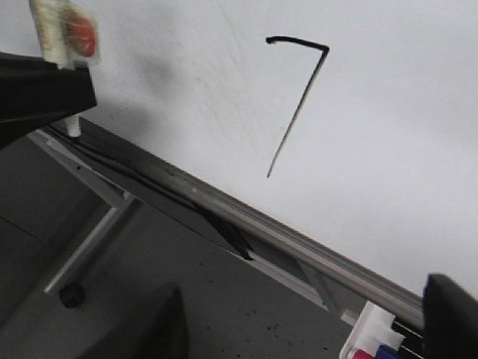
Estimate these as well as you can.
required end effector move to reach the marker @ [388, 357] (cm; positive means right and up and forward) = 8, -23, 25
Euclidean distance to the whiteboard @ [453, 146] from fingertips (cm) = 17
